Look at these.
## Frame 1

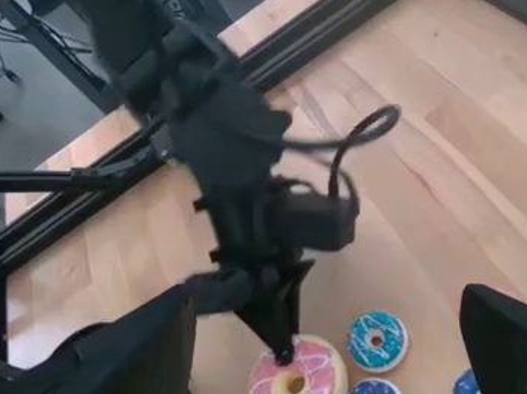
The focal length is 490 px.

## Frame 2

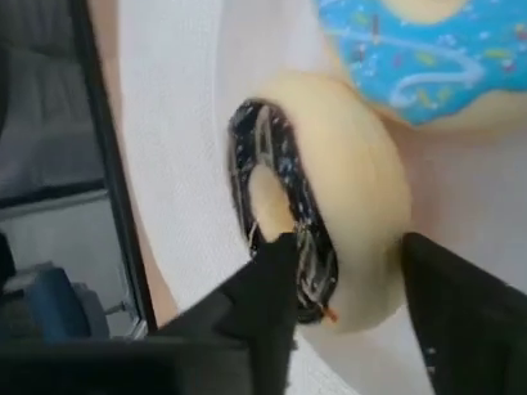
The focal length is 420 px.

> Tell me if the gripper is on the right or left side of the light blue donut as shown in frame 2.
left
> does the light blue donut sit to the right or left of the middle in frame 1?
right
